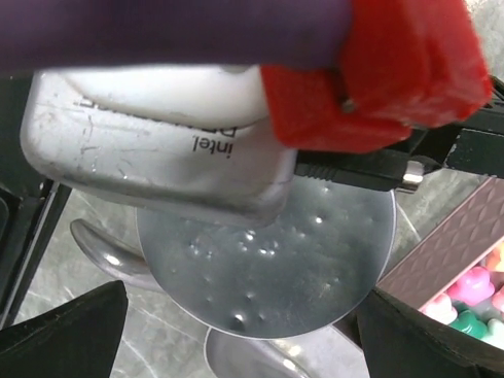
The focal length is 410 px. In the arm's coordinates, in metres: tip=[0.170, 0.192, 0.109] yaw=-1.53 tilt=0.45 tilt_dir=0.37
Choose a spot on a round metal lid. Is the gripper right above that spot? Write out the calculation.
Round metal lid: pixel (282, 280)
Where the gripper would land: (238, 293)
Offset right in the picture ≈ 0.016 m
Offset up in the picture ≈ 0.010 m
Picture right, in the arm's axes = (cos(yaw), sin(yaw)) = (cos(-1.53), sin(-1.53)) = (0.041, -0.999)
Picture up, in the arm's axes = (-sin(yaw), cos(yaw)) = (0.999, 0.041)
Move = offset right * picture right + offset up * picture up = 0.016 * (0.041, -0.999) + 0.010 * (0.999, 0.041) = (0.011, -0.016) m
Target = tip + move = (0.170, 0.192) + (0.011, -0.016) = (0.181, 0.176) m
Length of the move = sqrt(0.011^2 + (-0.016)^2) = 0.019 m
Lined up (within 0.02 m)? 0.019 < 0.02, so yes
